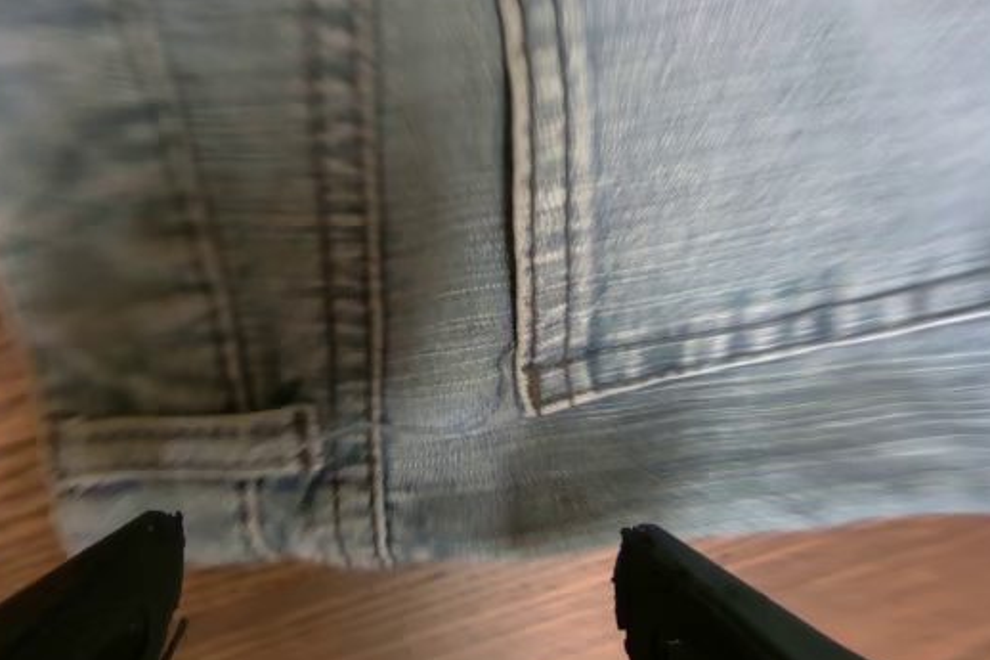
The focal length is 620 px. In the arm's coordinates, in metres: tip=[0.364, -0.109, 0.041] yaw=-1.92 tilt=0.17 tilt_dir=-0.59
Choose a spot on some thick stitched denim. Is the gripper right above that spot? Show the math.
Thick stitched denim: at (503, 268)
Going straight down, the gripper lands at: (395, 466)
Gap right in the picture ≈ 0.019 m
Gap up in the picture ≈ 0.038 m
Picture right, in the arm's axes = (cos(yaw), sin(yaw)) = (cos(-1.92), sin(-1.92)) = (-0.342, -0.940)
Picture up, in the arm's axes = (-sin(yaw), cos(yaw)) = (0.940, -0.342)
Move = gap right × picture right + gap up × picture up = 0.019 × (-0.342, -0.940) + 0.038 × (0.940, -0.342) = (0.029, -0.031) m
New position = tip + move = (0.364, -0.109) + (0.029, -0.031) = (0.393, -0.140) m
Length of the move = √(0.029² + (-0.031)²) = 0.042 m
Lined up (within 0.02 m)? 0.042 ≥ 0.02, so no
